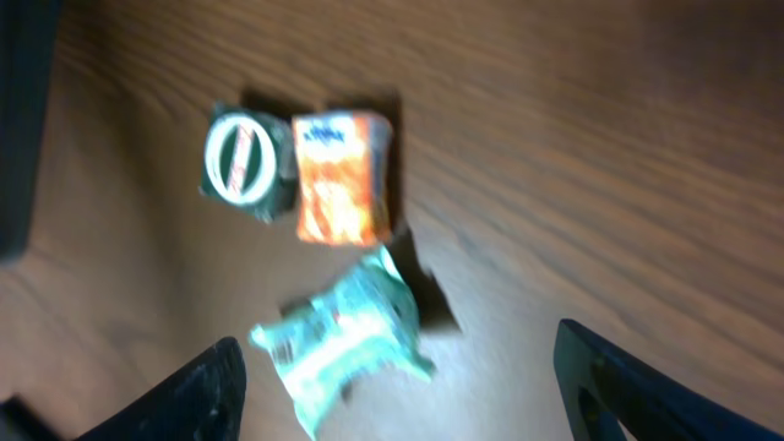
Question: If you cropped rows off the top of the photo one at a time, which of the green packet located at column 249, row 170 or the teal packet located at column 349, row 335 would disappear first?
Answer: The green packet.

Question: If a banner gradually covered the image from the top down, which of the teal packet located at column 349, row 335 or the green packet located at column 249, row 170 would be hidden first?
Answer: The green packet.

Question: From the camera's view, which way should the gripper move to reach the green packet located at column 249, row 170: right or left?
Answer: Left.

